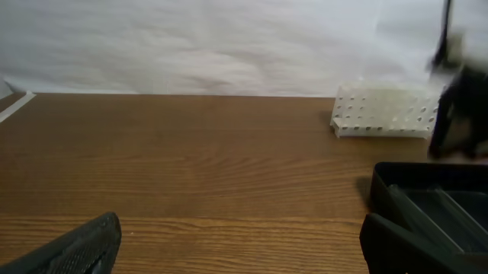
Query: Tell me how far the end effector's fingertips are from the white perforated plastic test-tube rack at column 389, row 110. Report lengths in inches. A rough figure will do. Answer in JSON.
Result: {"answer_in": 18}
